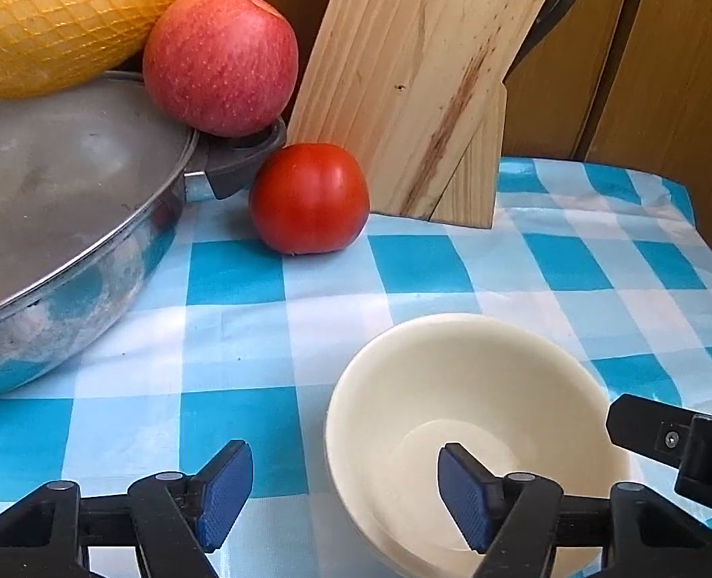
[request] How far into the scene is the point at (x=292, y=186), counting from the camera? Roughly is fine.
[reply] 27 centimeters
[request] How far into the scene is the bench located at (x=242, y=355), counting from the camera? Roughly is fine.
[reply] 25 centimeters
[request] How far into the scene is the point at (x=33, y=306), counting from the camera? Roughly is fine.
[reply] 16 centimeters
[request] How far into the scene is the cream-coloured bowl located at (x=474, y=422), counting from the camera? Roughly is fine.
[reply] 21 centimeters
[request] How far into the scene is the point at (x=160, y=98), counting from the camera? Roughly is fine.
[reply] 22 centimeters
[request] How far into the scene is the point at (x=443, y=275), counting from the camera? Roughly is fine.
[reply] 30 centimeters
